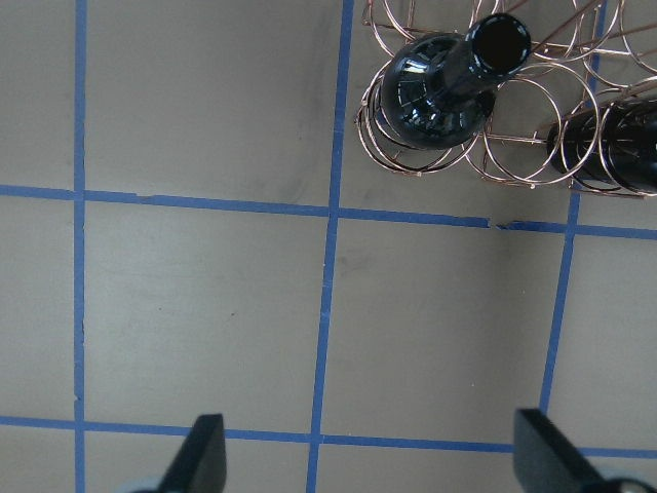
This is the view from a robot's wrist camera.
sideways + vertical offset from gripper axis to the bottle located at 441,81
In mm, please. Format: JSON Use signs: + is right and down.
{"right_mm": 47, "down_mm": -137}
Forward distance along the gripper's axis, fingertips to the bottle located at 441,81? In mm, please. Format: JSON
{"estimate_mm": 105}
